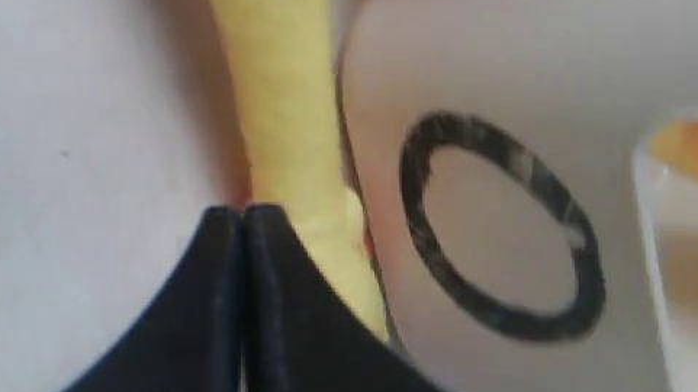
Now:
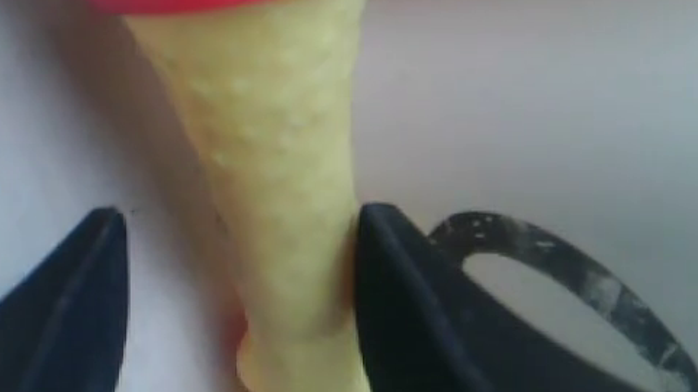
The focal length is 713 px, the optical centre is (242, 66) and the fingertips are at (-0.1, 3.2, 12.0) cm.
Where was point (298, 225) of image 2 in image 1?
[280, 77]
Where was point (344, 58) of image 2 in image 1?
out of view
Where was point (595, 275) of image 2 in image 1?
[515, 151]
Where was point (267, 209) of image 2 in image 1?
[259, 62]
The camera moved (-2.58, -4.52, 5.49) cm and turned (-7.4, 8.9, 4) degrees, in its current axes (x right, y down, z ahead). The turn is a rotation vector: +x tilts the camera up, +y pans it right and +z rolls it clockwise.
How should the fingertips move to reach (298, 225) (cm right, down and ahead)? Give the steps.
In image 1: (280, 77)
Lens distortion: small
Corrected for the turn = (280, 77) rotated by (7.4, -8.9, -4) degrees = (166, -14)
Parallax in y = -14 - 225 = -239 px
Pixels from centre = -14 - 66 = -80 px
Depth = (focal length · move down - pixels from centre · move ahead) / parallax = (713 · (-4.52) - (-80) · 5.49) / (-239) = (-3222.76 - (-439.2)) / (-239) = -2783.56 / (-239) = 11.6 cm
Right of the camera = (x - centre x) · depth / focal length = (298 - 242) · 11.6 / 713 = 0.9 cm
Down from the camera = (y - centre y) · depth / focal length = (225 - 66) · 11.6 / 713 = 2.6 cm
Offset = (right, down, depth) - fingertips = (0.9, 2.6, 11.6) - (-0.1, 3.2, 12.0) = (1.0, -0.6, -0.4) cm
Between the fingers? yes
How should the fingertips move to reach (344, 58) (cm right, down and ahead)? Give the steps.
In image 1: out of view, so can't triangulate
Depth by eye ≈ 10.5 cm
Right of the camera = (x - centre x) · depth / focal length = (344 - 242) · 10.5 / 713 = 1.5 cm
Down from the camera = (y - centre y) · depth / focal length = (58 - 66) · 10.5 / 713 = -0.1 cm
Offset = (right, down, depth) - fingertips = (1.5, -0.1, 10.5) - (-0.1, 3.2, 12.0) = (1.6, -3.3, -1.5) cm
Between the fingers? no
